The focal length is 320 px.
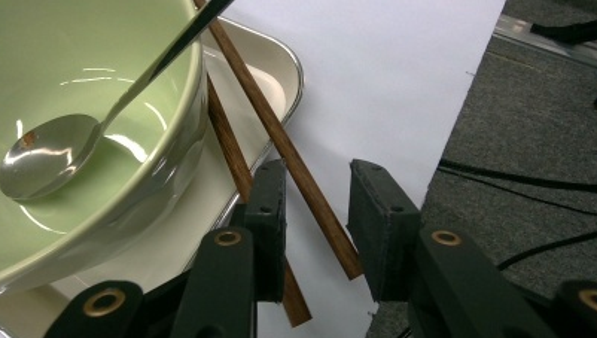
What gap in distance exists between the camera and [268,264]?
2.93 inches

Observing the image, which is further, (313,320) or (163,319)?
(313,320)

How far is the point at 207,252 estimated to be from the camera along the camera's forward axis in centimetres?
6.4

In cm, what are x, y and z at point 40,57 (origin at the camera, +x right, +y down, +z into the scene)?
(-10.8, -4.7, 13.1)

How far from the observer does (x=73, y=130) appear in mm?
129

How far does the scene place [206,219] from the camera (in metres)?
0.14

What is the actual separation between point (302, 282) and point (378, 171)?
0.06 m

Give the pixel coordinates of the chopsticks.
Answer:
(274, 137)

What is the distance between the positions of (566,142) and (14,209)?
105.5 centimetres

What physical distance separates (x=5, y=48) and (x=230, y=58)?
8.8 centimetres

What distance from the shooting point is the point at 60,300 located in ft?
0.40

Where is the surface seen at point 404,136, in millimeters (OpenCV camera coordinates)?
(49, -15, 150)

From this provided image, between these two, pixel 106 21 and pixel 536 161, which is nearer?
pixel 106 21

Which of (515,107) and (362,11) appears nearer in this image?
(362,11)

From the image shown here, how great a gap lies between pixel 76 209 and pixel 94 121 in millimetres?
36

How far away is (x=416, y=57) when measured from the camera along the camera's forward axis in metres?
0.17

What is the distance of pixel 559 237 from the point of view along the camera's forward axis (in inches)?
28.96

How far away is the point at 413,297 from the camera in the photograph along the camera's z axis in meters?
0.07
